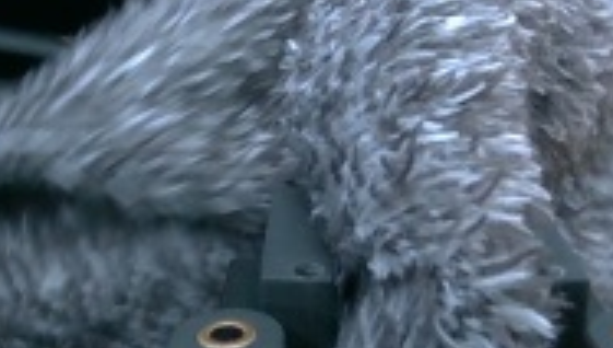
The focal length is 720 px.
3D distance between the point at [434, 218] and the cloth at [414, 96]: 1.6 centimeters
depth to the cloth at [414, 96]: 8.6 centimeters
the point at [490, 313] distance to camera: 7.3 centimeters
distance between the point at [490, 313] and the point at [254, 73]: 4.7 centimeters
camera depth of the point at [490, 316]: 7.3 centimeters
